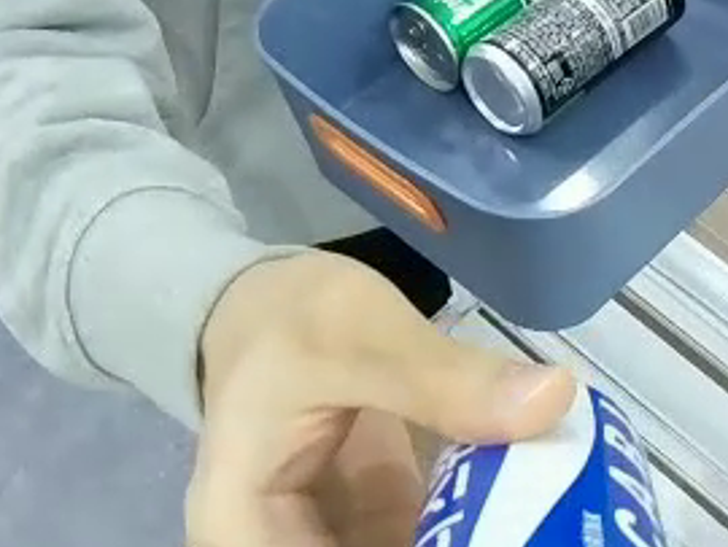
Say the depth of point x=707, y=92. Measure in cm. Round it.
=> 47 cm
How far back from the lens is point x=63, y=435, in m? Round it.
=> 1.73 m
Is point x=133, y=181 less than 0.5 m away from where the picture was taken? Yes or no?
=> Yes
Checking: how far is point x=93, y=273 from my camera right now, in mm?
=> 305 mm
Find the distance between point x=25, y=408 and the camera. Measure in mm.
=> 1777 mm
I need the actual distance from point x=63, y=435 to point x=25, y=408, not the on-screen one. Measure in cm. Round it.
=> 11 cm
